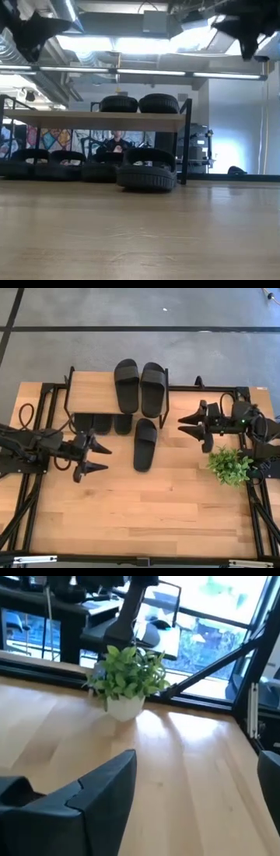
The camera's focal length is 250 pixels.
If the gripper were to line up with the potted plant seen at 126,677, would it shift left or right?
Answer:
left
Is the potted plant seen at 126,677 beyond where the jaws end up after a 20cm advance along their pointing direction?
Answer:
yes
